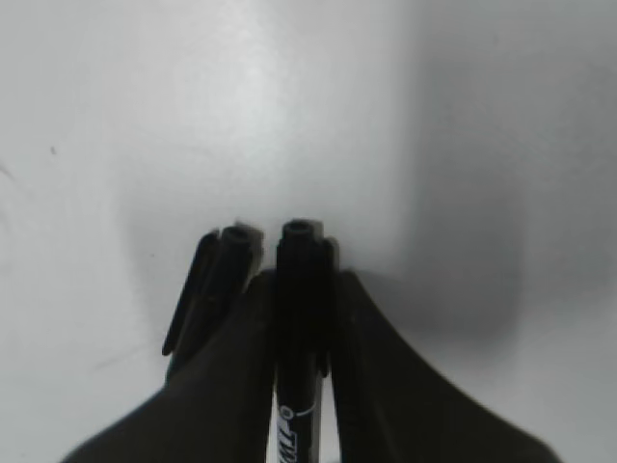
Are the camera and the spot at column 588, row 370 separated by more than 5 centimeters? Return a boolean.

True

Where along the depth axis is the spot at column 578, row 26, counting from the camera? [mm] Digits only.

77

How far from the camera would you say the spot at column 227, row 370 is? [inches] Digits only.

3.0

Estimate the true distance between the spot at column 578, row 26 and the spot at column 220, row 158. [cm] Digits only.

6.6

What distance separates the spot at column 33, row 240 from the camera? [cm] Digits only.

10.6

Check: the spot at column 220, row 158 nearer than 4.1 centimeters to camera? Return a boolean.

False

